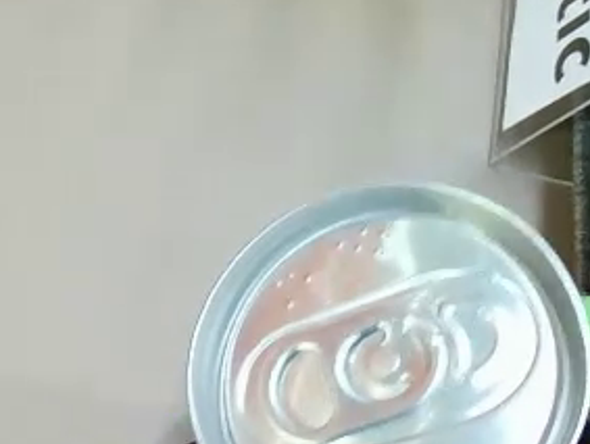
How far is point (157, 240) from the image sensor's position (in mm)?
227

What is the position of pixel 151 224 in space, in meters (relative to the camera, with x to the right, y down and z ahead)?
(-0.044, 0.001, 0.229)

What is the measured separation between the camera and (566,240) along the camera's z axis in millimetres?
236

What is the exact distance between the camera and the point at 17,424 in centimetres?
20.1

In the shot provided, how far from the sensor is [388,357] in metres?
0.09

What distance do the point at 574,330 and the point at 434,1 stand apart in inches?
8.04

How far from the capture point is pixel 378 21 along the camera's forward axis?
0.27m

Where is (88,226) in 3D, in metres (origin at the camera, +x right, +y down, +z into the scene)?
(-0.063, 0.002, 0.227)

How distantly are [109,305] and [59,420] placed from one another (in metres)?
0.04

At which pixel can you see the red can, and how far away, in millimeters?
(388, 357), 93 millimeters

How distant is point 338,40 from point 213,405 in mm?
190

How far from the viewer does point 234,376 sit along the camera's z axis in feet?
0.31

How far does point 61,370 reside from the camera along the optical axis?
0.684 feet

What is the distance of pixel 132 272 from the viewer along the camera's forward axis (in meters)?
0.22

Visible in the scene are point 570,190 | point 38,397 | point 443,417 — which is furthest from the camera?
point 570,190

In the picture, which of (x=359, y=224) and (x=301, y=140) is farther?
(x=301, y=140)

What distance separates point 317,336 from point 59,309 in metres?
0.14

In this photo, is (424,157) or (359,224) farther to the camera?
(424,157)
